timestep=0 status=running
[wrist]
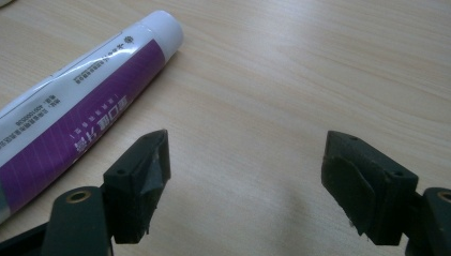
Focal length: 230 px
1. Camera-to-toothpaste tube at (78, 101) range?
Looks like 0.116 metres.
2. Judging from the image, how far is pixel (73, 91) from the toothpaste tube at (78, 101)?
Roughly 0.005 metres.
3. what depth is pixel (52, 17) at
Close to 0.182 metres.
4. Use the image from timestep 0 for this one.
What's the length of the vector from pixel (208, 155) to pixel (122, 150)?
Roughly 0.048 metres.
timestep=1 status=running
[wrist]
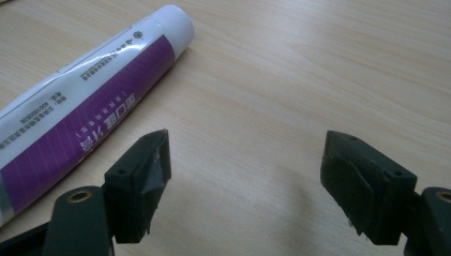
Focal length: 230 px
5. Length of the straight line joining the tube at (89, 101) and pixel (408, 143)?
About 0.176 metres apart.
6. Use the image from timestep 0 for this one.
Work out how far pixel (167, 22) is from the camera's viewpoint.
0.146 metres from the camera.
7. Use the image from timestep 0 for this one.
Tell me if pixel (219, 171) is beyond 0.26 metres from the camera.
no
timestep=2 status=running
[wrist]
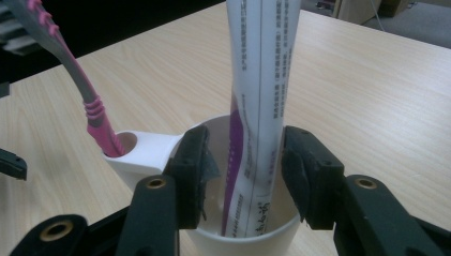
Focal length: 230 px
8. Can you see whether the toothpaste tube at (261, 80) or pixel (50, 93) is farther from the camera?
Pixel (50, 93) is more distant.
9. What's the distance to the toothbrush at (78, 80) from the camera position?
Maybe 0.099 metres.
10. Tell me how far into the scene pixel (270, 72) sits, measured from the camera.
About 0.099 metres.
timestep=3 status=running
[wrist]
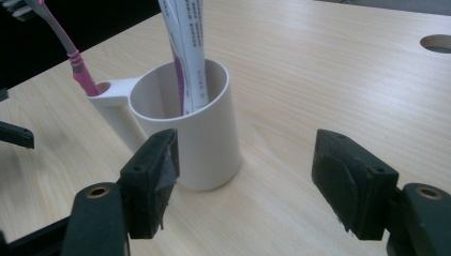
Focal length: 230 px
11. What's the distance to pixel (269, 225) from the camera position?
0.187 metres or so.
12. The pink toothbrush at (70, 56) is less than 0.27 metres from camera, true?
yes
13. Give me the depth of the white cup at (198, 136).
Roughly 0.162 metres from the viewpoint.
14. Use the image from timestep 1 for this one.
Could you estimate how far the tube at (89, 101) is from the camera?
I'd say 0.112 metres.
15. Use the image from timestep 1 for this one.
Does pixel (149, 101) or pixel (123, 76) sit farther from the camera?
That would be pixel (149, 101).
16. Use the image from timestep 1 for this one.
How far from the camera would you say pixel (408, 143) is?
Pixel (408, 143) sits about 0.135 metres away.
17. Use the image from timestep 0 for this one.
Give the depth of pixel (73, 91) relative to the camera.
Pixel (73, 91) sits about 0.115 metres away.
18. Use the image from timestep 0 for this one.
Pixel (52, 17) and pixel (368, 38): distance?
0.254 metres
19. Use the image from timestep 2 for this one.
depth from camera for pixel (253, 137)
Depth: 0.112 metres.
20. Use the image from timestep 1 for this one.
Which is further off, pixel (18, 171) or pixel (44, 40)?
Probably pixel (44, 40).
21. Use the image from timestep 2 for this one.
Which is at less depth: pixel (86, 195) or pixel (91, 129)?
The closer one is pixel (91, 129).
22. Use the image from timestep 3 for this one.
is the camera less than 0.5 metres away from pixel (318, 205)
yes
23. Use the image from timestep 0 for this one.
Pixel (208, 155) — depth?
I'd say 0.131 metres.
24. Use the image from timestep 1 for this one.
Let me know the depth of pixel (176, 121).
Somewhere near 0.136 metres.
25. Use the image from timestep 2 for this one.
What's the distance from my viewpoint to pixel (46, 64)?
Maybe 0.450 metres.
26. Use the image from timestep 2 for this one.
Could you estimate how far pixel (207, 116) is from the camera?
The camera is 0.286 metres from pixel (207, 116).
